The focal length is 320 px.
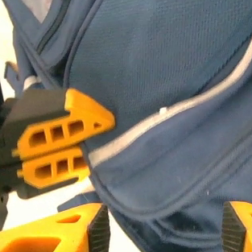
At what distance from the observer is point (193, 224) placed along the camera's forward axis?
0.569 feet

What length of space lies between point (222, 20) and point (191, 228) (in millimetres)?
112

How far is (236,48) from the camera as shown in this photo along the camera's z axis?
5.84 inches

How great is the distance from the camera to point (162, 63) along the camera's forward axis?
18.0cm

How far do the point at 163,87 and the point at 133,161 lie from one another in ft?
0.15

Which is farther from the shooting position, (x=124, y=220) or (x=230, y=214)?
(x=124, y=220)

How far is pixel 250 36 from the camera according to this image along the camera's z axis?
14.3cm

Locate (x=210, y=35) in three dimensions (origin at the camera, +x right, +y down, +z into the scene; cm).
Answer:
(4.4, -4.7, 15.8)

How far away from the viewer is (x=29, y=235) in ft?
0.25

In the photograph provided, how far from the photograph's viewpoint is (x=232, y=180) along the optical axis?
15.2 cm

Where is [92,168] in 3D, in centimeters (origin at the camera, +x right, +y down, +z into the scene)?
(-2.0, 2.7, 21.0)

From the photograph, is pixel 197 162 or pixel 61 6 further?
pixel 61 6

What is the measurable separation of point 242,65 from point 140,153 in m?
0.07

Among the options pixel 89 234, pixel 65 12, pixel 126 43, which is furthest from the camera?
pixel 65 12

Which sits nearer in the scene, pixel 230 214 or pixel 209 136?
pixel 230 214

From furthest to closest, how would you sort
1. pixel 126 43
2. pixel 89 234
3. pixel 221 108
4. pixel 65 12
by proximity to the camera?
pixel 65 12
pixel 126 43
pixel 221 108
pixel 89 234

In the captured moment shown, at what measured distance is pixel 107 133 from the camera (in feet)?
0.70

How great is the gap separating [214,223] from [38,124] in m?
0.11

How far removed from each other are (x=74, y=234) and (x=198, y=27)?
4.97 inches

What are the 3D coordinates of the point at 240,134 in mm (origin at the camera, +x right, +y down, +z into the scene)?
(54, 4, 145)

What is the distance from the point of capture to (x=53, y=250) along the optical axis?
2.99 inches

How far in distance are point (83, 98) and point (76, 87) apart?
1.22 inches

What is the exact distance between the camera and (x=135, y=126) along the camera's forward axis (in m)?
0.19
